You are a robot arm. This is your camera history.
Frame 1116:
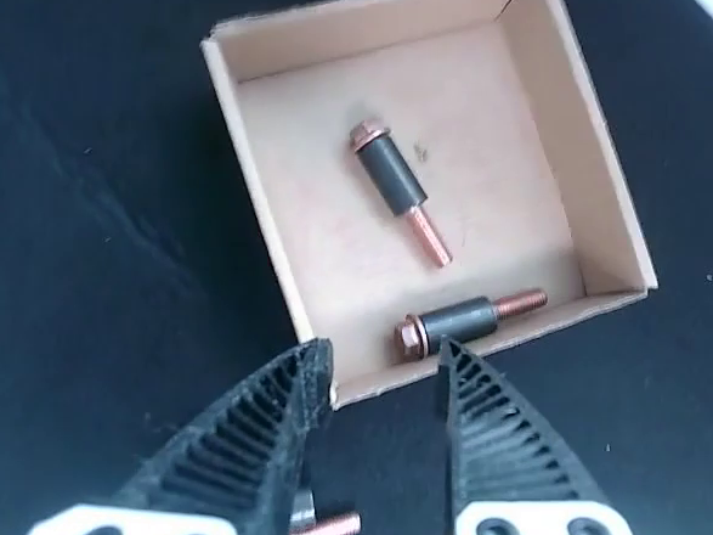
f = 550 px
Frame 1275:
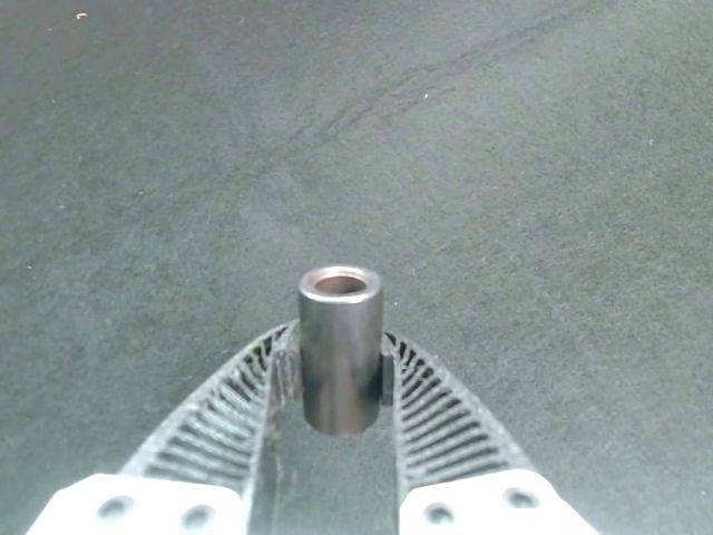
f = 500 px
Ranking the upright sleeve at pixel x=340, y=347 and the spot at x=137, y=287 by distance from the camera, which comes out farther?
The spot at x=137, y=287 is deeper.

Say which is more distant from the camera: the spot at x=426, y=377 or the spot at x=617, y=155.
The more distant is the spot at x=617, y=155.

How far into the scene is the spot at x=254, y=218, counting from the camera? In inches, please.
About 8.3 inches from the camera.

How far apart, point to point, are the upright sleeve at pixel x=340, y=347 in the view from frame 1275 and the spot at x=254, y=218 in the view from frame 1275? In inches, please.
Close to 4.4 inches.

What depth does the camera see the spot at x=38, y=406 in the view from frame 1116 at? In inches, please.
It's roughly 9.4 inches from the lens.

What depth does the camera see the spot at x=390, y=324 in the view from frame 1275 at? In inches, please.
Close to 7.3 inches.

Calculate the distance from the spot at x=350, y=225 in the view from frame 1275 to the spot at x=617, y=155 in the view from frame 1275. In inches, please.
About 4.6 inches, straight-line.

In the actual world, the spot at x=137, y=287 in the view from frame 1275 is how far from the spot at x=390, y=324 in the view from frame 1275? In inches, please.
The distance is about 3.9 inches.

